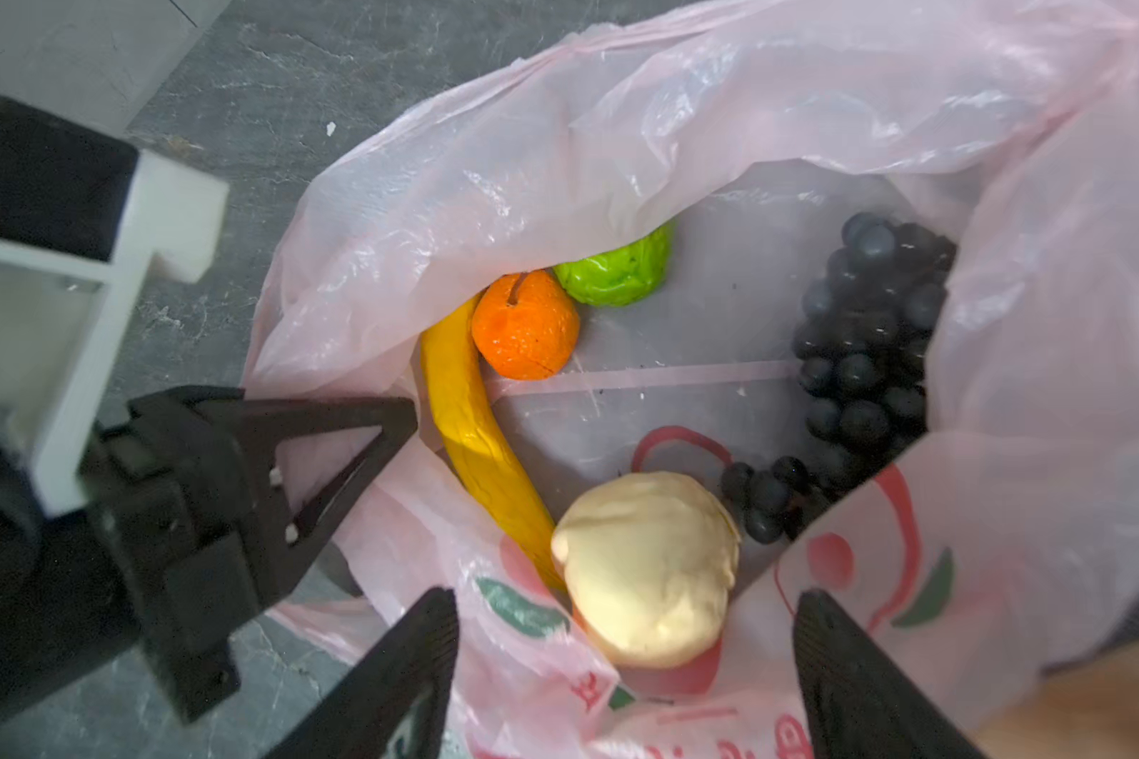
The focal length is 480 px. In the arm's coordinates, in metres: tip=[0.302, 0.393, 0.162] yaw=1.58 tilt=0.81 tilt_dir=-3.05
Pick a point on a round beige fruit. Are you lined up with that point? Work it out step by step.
Round beige fruit: pixel (648, 567)
Where the gripper would land if it went straight down: (645, 567)
Gap right in the image ≈ 0.002 m
Gap up in the image ≈ 0.000 m
Image right, in the arm's axes = (cos(yaw), sin(yaw)) = (cos(1.58), sin(1.58)) = (-0.009, 1.000)
Image up, in the arm's axes = (-sin(yaw), cos(yaw)) = (-1.000, -0.009)
Move = gap right × image right + gap up × image up = 0.002 × (-0.009, 1.000) + 0.000 × (-1.000, -0.009) = (0.000, 0.002) m
Goal = tip + move = (0.302, 0.393) + (0.000, 0.002) = (0.302, 0.395) m
Length of the move = √(0.000² + 0.002²) = 0.002 m
Lined up (within 0.02 m)? 0.002 < 0.02, so yes
